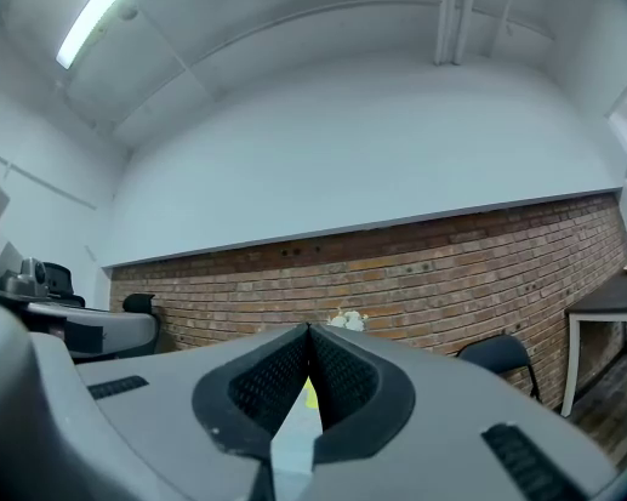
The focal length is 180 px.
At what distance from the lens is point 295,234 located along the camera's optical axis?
891 mm

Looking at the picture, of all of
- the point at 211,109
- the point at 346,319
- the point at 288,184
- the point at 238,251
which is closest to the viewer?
the point at 346,319

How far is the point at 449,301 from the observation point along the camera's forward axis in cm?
76.4

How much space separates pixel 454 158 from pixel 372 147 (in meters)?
0.442

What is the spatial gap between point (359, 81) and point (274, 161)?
918mm

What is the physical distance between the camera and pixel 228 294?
106.1cm

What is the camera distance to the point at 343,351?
0.266 ft

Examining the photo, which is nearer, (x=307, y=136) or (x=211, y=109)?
(x=307, y=136)

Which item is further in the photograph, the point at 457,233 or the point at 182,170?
the point at 182,170

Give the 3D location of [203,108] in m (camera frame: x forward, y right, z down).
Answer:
(1.487, -1.208, -1.532)

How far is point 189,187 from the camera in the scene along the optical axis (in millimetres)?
1184

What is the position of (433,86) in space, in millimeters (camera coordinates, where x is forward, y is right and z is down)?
(877, 862, -1143)

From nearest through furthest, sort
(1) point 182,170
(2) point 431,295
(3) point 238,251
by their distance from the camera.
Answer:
(2) point 431,295
(3) point 238,251
(1) point 182,170

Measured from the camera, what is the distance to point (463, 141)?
2.479 ft

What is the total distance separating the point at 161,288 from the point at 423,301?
1.802 metres

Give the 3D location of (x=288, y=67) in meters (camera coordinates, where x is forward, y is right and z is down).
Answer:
(1.297, -0.245, -1.777)

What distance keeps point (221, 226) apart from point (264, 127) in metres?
0.763

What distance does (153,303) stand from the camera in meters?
1.220

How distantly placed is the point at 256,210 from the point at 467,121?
1.386 m

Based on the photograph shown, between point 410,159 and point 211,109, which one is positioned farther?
point 211,109

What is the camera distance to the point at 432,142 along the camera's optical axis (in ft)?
2.631

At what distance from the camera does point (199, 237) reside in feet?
3.414

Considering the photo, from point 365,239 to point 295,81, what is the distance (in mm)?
1451
